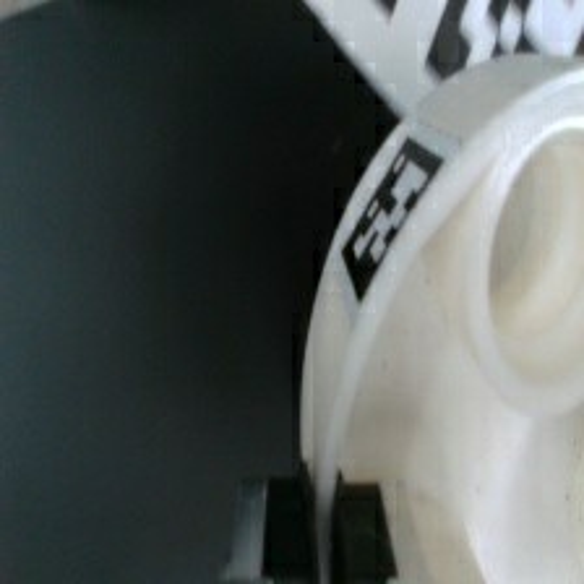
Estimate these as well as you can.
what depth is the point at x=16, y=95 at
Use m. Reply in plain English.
0.117 m or so.
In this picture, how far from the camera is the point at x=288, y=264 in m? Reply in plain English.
Estimated at 0.134 m.
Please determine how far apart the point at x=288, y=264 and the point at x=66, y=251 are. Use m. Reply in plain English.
My estimate is 0.067 m.
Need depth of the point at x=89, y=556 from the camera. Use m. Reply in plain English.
Depth: 0.136 m.
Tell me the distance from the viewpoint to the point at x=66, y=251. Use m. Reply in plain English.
Roughly 0.124 m from the viewpoint.
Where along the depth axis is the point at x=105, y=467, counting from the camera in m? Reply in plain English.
Maybe 0.133 m.
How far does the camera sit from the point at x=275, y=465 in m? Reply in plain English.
It's 0.141 m away.
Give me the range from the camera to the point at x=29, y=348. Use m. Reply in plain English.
I'd estimate 0.125 m.
